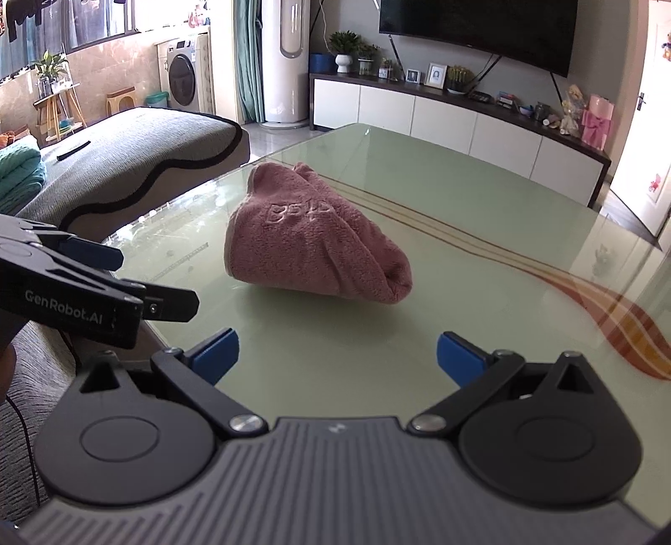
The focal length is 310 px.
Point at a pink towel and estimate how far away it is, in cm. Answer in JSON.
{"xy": [292, 235], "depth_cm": 27.7}
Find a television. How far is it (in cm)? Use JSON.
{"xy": [527, 31], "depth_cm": 111.8}
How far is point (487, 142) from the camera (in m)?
1.477
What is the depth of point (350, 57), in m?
1.882
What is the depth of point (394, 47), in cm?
173.9
